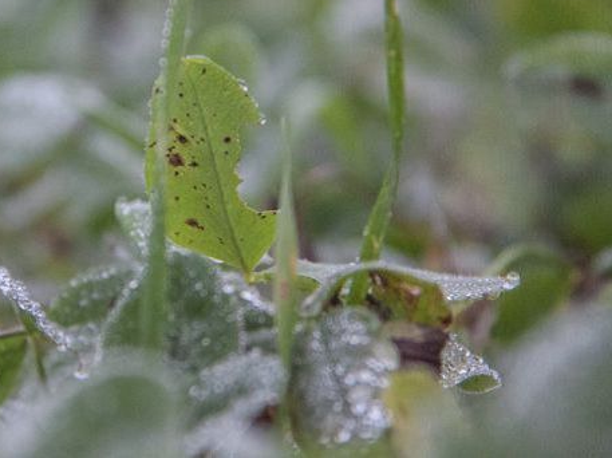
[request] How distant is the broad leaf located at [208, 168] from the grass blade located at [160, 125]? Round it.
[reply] 1 centimeter
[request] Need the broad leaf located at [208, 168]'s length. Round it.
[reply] 2 centimeters
